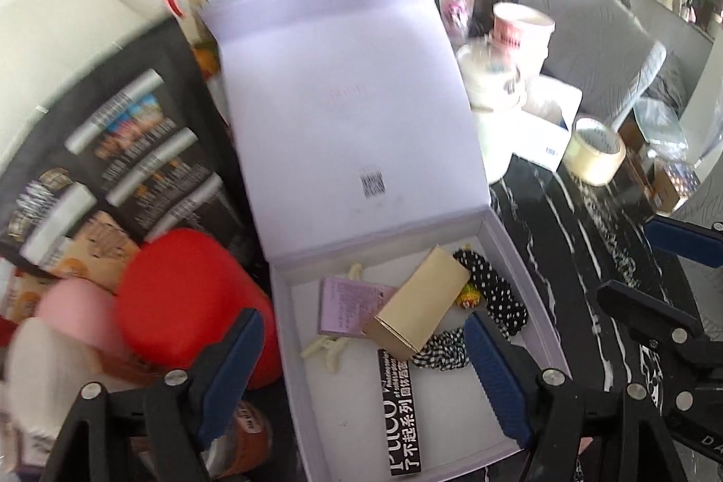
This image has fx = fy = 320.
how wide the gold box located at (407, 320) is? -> Roughly 4.4 centimetres
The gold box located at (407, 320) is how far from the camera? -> Roughly 23.7 centimetres
